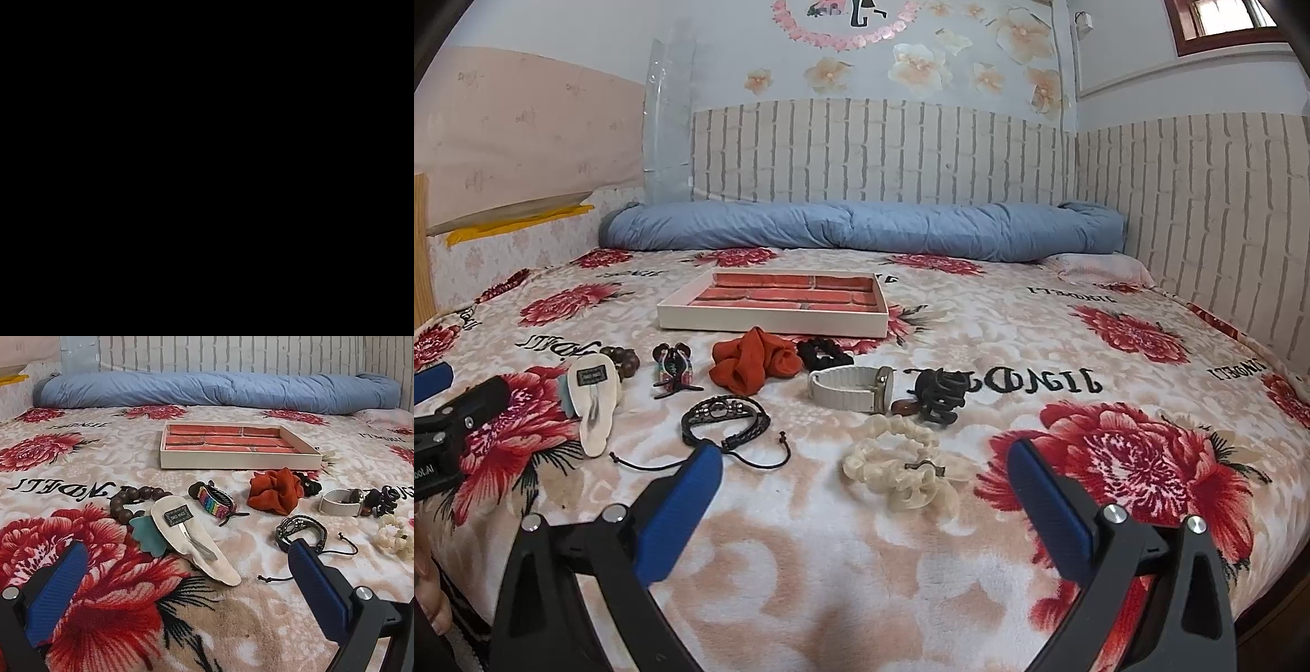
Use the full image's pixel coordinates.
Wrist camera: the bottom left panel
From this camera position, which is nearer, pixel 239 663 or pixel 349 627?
pixel 349 627

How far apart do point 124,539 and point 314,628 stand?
21.7 cm

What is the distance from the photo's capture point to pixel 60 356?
1.105m

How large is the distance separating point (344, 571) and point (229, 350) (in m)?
1.445

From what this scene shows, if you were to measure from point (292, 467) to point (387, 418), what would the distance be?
3.093 feet

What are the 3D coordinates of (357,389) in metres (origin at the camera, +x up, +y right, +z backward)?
(0.549, 0.789, -0.971)

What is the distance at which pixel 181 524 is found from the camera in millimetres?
260

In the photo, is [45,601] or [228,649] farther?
[228,649]

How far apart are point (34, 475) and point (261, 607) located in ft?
1.500

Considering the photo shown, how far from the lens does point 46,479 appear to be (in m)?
0.380

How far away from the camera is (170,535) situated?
24.3cm

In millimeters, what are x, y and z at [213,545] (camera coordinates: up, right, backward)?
(-43, 7, -251)

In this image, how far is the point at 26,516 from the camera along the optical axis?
0.918ft

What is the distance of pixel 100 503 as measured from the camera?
33.0 centimetres

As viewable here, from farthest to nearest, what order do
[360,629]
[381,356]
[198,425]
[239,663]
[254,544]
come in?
[381,356], [198,425], [254,544], [239,663], [360,629]

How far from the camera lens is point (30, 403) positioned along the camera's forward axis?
924mm

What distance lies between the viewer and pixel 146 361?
1275mm
